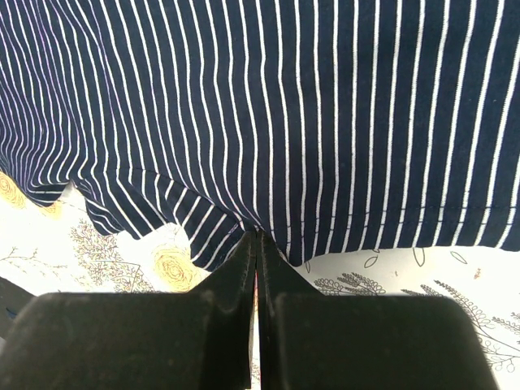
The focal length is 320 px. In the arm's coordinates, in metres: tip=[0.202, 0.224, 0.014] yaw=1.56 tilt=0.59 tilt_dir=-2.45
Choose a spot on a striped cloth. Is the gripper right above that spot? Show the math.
Striped cloth: pixel (329, 125)
Going straight down, the gripper lands at: (259, 236)
Offset right in the image ≈ 0.028 m
Offset up in the image ≈ 0.055 m
Image right, in the arm's axes = (cos(yaw), sin(yaw)) = (cos(1.56), sin(1.56)) = (0.011, 1.000)
Image up, in the arm's axes = (-sin(yaw), cos(yaw)) = (-1.000, 0.011)
Move = offset right × image right + offset up × image up = 0.028 × (0.011, 1.000) + 0.055 × (-1.000, 0.011) = (-0.055, 0.029) m
Goal = tip + move = (0.202, 0.224) + (-0.055, 0.029) = (0.147, 0.253) m
Length of the move = √((-0.055)² + 0.029²) = 0.062 m
Lined up (within 0.02 m)? 0.062 ≥ 0.02, so no
